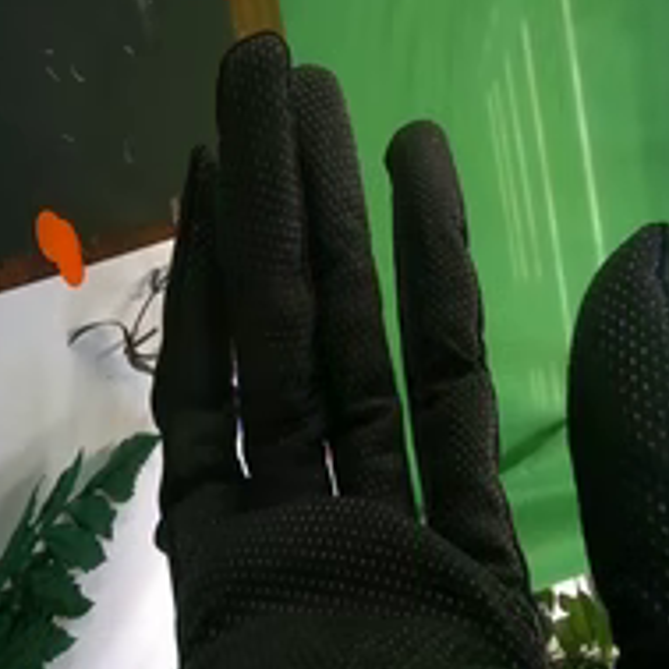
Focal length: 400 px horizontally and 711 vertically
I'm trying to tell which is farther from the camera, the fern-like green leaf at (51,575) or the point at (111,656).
the point at (111,656)
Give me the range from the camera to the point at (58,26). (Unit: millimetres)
195mm
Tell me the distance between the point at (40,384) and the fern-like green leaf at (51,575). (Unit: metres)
0.044m
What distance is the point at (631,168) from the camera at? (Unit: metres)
1.108m
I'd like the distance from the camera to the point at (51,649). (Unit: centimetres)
14.2cm
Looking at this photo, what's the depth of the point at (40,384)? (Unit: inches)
6.4in
